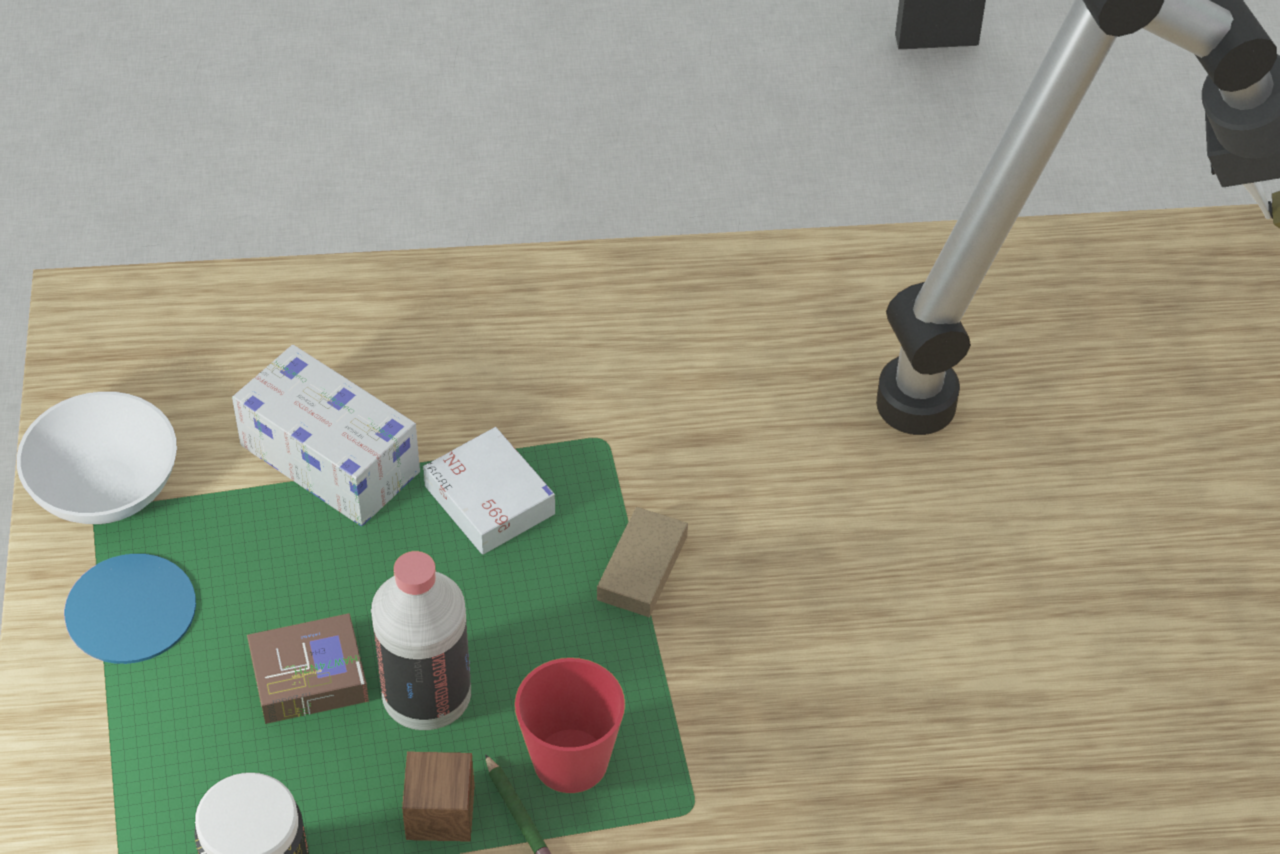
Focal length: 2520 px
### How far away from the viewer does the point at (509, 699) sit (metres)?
1.97 metres

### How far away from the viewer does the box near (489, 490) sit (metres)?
2.07 metres

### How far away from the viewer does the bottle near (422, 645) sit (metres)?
1.86 metres

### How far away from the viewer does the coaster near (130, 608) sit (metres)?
2.02 metres

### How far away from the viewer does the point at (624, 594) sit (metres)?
2.01 metres

